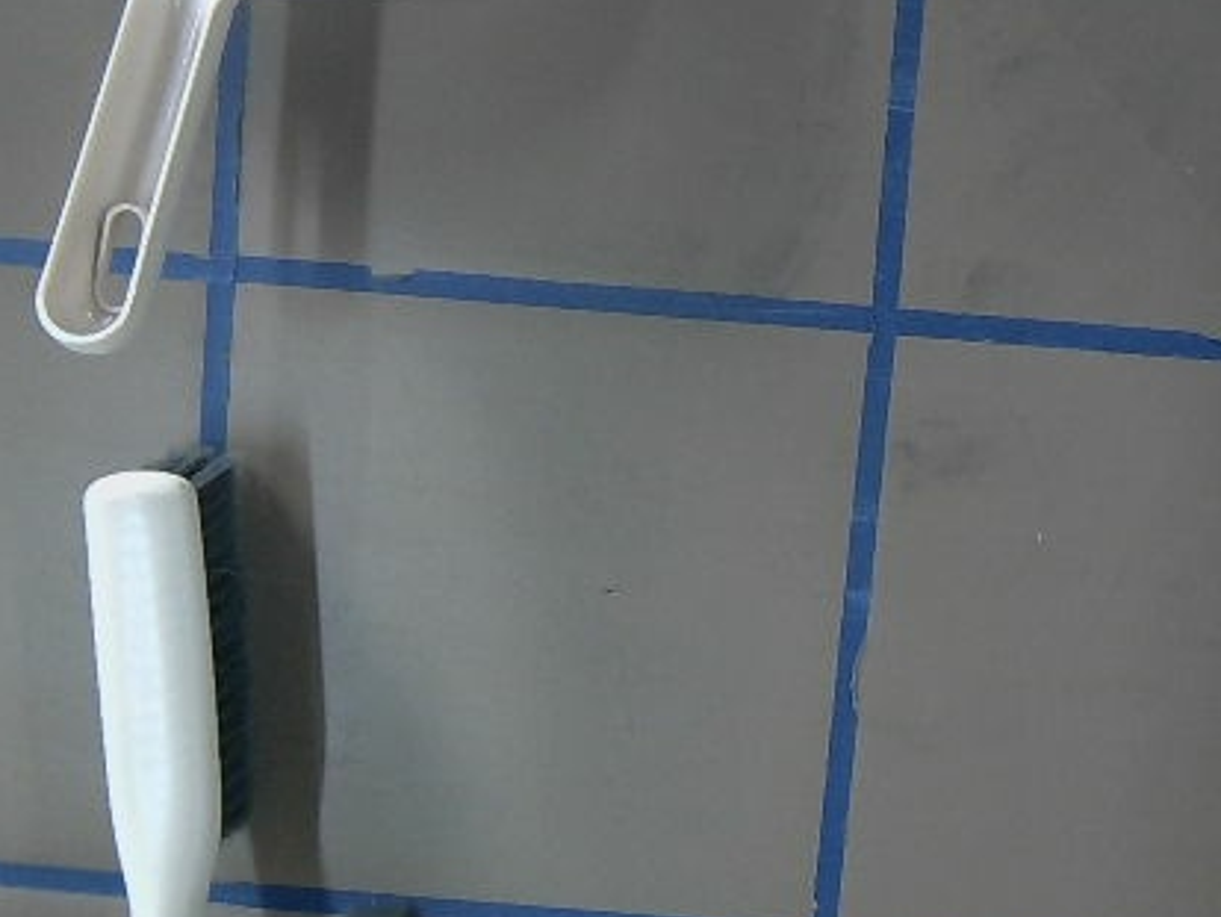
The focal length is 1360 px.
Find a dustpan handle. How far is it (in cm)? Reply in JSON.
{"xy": [157, 81], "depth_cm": 42.6}
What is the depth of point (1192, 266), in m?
0.50
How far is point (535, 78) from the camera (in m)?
0.49
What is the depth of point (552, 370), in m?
0.50
